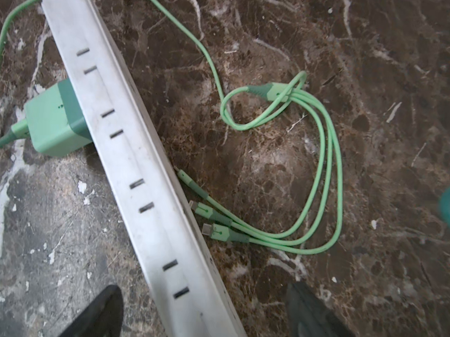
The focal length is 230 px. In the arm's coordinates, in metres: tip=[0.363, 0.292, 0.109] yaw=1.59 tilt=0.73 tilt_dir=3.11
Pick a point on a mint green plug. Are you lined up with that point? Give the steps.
Mint green plug: pixel (53, 119)
Where the gripper would land if lowered straight down: (203, 287)
Gap right in the image ~ -0.103 m
Gap up in the image ~ 0.093 m
Image right, in the arm's axes = (cos(yaw), sin(yaw)) = (cos(1.59), sin(1.59)) = (-0.019, 1.000)
Image up, in the arm's axes = (-sin(yaw), cos(yaw)) = (-1.000, -0.019)
Move = gap right * image right + gap up * image up = -0.103 * (-0.019, 1.000) + 0.093 * (-1.000, -0.019) = (-0.091, -0.105) m
Target = tip + move = (0.363, 0.292) + (-0.091, -0.105) = (0.272, 0.187) m
Length of the move = sqrt((-0.091)**2 + (-0.105)**2) = 0.139 m
Lined up (within 0.02 m)? 0.139 >= 0.02, so no
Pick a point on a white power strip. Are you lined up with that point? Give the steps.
White power strip: pixel (138, 158)
Where the gripper would land if lowered straight down: (203, 287)
Gap right in the image ~ -0.035 m
Gap up in the image ~ 0.059 m
Image right, in the arm's axes = (cos(yaw), sin(yaw)) = (cos(1.59), sin(1.59)) = (-0.019, 1.000)
Image up, in the arm's axes = (-sin(yaw), cos(yaw)) = (-1.000, -0.019)
Move = gap right * image right + gap up * image up = -0.035 * (-0.019, 1.000) + 0.059 * (-1.000, -0.019) = (-0.058, -0.036) m
Target = tip + move = (0.363, 0.292) + (-0.058, -0.036) = (0.305, 0.256) m
Length of the move = sqrt((-0.058)**2 + (-0.036)**2) = 0.068 m
Lined up (within 0.02 m)? 0.068 >= 0.02, so no
